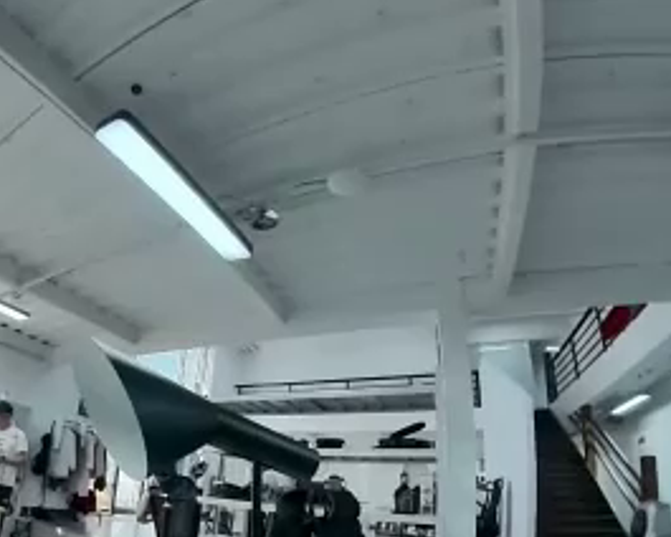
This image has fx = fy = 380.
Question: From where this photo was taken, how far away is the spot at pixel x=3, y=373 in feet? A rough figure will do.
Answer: Roughly 9 feet.

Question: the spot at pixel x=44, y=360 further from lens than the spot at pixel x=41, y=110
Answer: Yep.

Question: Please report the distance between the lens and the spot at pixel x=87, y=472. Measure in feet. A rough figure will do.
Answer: Roughly 10 feet.

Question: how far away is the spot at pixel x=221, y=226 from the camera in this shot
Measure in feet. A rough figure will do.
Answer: Roughly 6 feet.

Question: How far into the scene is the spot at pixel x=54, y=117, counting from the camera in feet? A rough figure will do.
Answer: Roughly 5 feet.

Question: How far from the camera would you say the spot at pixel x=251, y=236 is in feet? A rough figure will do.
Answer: Roughly 8 feet.

